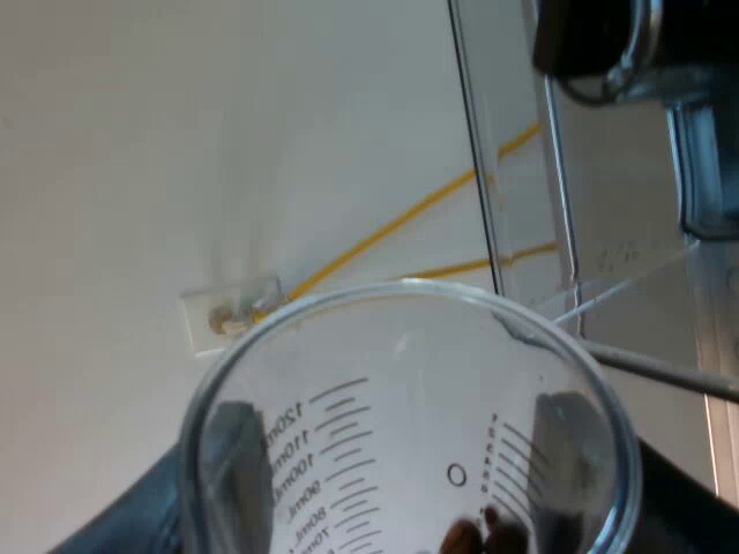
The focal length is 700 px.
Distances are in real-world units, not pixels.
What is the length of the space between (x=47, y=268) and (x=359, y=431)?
2.616ft

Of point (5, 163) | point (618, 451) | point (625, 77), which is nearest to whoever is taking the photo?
point (618, 451)

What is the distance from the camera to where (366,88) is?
87.6cm

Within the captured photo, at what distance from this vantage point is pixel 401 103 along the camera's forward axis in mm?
884

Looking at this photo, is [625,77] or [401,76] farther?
[401,76]

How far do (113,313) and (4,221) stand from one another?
158mm

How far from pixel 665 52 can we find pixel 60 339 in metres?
0.821

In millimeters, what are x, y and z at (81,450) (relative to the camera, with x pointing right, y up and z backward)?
(-348, -183, -827)

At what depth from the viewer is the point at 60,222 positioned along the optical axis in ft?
2.671

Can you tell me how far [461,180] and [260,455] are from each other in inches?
32.57

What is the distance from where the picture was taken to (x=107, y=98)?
2.691 feet

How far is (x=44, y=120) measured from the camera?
808 mm

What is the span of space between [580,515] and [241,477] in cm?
4.8

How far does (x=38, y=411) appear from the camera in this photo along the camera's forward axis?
2.678 ft

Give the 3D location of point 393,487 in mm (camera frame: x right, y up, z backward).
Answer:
(2, -33, -118)

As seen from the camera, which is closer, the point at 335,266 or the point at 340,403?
the point at 340,403

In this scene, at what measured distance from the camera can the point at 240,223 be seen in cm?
85.3

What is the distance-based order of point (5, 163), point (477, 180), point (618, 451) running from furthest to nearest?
1. point (477, 180)
2. point (5, 163)
3. point (618, 451)

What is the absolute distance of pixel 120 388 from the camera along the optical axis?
834 millimetres

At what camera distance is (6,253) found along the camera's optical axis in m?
0.804

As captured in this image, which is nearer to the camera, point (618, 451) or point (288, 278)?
point (618, 451)

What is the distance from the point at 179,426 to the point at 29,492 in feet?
0.597

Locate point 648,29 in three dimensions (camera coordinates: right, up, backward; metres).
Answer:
(0.043, 0.043, -0.114)
